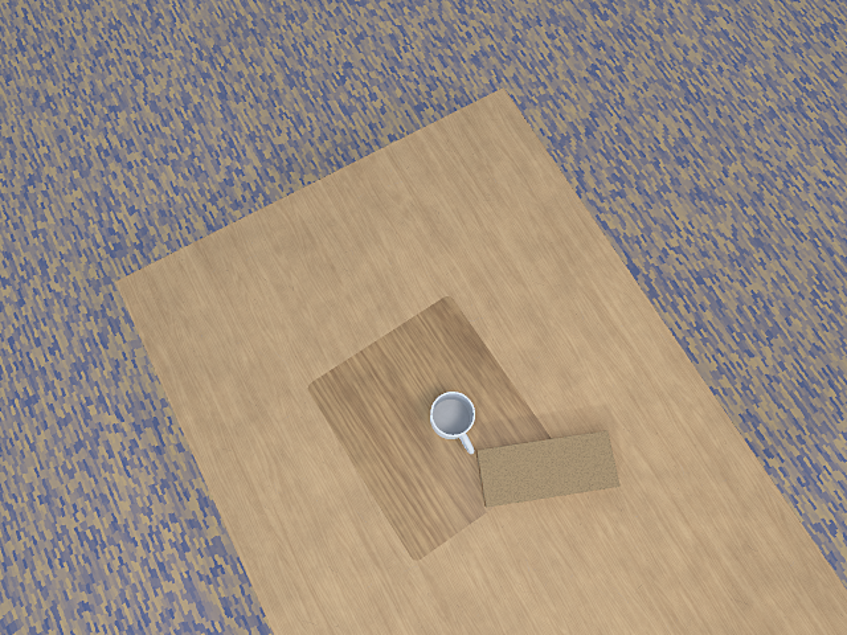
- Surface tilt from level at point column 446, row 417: 0 deg
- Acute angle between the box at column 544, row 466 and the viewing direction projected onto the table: 83 deg
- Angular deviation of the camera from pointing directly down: 14 deg
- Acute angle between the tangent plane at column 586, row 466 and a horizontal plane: 0 deg
